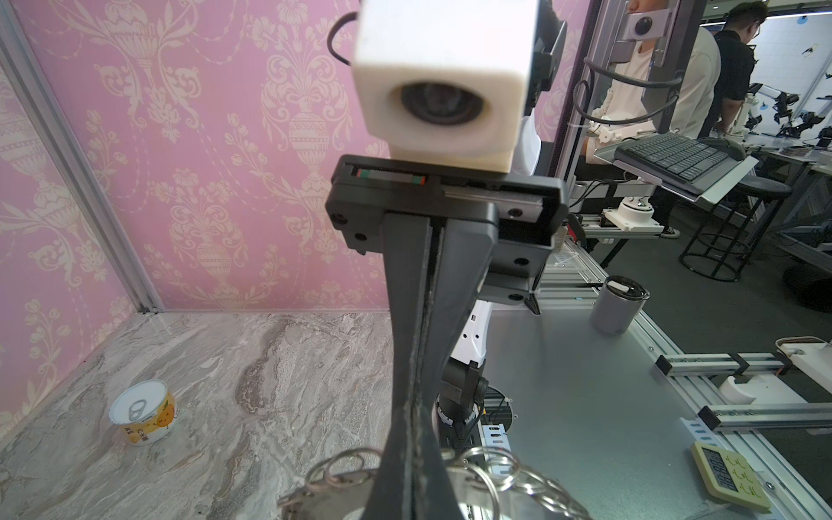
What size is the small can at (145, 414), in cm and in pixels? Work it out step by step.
True size ≈ 9.5 cm
Edges: (129, 387), (160, 438)
Apparent size = √((160 - 129)² + (438 - 387)²) = 60 px
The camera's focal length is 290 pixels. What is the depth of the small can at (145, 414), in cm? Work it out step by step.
Depth = focal length × true size / apparent size = 290 × 9.5 / 60 = 45.9 cm
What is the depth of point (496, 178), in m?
0.123
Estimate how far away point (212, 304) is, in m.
0.805
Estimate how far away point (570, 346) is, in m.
0.675
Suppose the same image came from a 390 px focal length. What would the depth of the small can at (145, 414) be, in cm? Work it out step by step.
Depth = focal length × true size / apparent size = 390 × 9.5 / 60 = 61.8 cm
